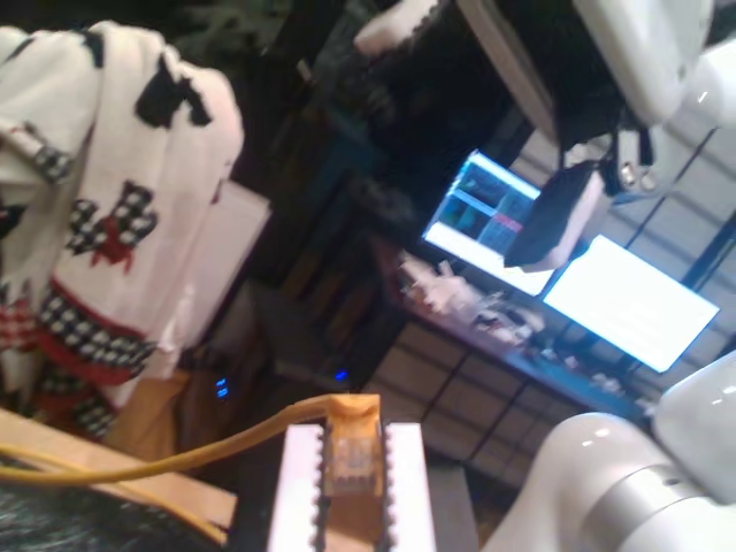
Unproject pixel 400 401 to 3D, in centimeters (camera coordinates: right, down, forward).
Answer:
(12.3, 47.1, 274.2)

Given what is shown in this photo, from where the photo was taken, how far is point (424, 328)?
2.143m

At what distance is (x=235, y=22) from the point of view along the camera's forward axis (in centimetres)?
270.3

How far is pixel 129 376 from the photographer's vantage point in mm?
1246

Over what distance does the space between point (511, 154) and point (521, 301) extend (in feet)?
1.899

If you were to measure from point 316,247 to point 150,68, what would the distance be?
2.101 meters

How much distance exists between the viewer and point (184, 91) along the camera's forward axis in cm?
103.8

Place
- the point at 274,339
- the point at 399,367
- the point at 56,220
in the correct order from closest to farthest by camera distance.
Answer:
the point at 56,220, the point at 274,339, the point at 399,367

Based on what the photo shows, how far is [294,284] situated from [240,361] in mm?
973

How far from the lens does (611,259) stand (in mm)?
2684

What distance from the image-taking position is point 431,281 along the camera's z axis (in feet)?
7.974

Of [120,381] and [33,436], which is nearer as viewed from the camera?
[33,436]

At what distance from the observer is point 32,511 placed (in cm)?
49.0

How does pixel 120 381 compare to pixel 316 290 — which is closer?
pixel 120 381

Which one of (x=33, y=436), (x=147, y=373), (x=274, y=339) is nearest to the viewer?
(x=33, y=436)

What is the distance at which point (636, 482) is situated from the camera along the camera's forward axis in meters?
0.509

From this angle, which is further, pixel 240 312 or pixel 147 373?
pixel 240 312

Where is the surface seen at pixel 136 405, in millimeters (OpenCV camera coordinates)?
(-739, 393, 2239)

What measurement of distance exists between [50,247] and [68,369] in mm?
198

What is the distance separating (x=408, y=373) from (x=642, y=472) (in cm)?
215.9

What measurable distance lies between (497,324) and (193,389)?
104.0cm

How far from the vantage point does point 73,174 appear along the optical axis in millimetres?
1008

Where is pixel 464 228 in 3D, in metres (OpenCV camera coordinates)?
(0.355, -0.199, 2.626)
